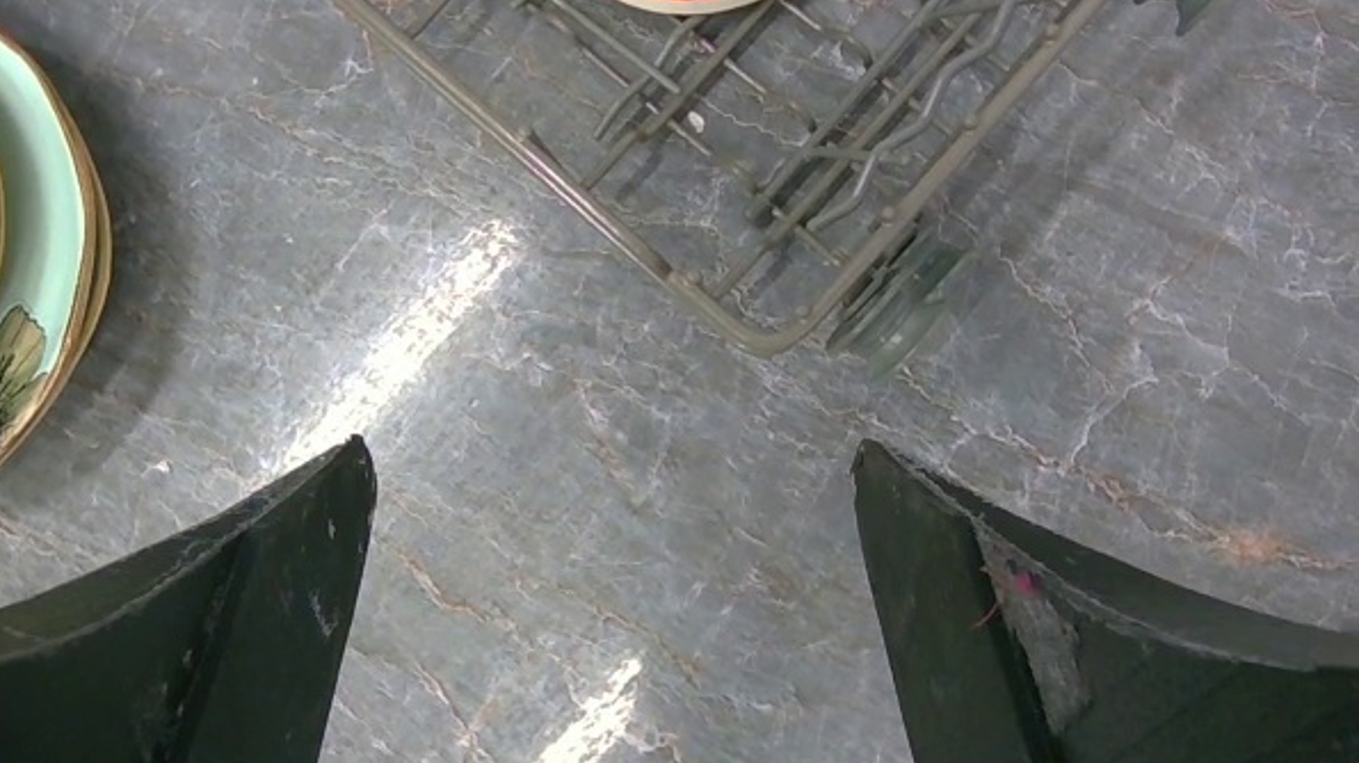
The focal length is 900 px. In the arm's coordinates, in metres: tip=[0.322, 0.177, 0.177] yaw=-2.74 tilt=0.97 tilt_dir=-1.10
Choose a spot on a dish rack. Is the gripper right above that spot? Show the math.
Dish rack: pixel (768, 149)
Spot straight below the gripper: (667, 453)
Offset right in the image: about 0.037 m
Offset up in the image: about 0.105 m
Image right, in the arm's axes = (cos(yaw), sin(yaw)) = (cos(-2.74), sin(-2.74)) = (-0.920, -0.391)
Image up, in the arm's axes = (-sin(yaw), cos(yaw)) = (0.391, -0.920)
Move = offset right * image right + offset up * image up = 0.037 * (-0.920, -0.391) + 0.105 * (0.391, -0.920) = (0.007, -0.111) m
Goal = tip + move = (0.322, 0.177) + (0.007, -0.111) = (0.329, 0.066) m
Length of the move = sqrt(0.007^2 + (-0.111)^2) = 0.111 m
Lined up (within 0.02 m)? 0.111 >= 0.02, so no
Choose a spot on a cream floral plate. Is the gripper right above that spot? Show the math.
Cream floral plate: pixel (12, 375)
Spot straight below the gripper: (667, 453)
Offset right in the image: about -0.230 m
Offset up in the image: about 0.028 m
Image right, in the arm's axes = (cos(yaw), sin(yaw)) = (cos(-2.74), sin(-2.74)) = (-0.920, -0.391)
Image up, in the arm's axes = (-sin(yaw), cos(yaw)) = (0.391, -0.920)
Move = offset right * image right + offset up * image up = -0.230 * (-0.920, -0.391) + 0.028 * (0.391, -0.920) = (0.223, 0.064) m
Goal = tip + move = (0.322, 0.177) + (0.223, 0.064) = (0.545, 0.241) m
Length of the move = sqrt(0.223^2 + 0.064^2) = 0.232 m
Lined up (within 0.02 m)? 0.232 >= 0.02, so no
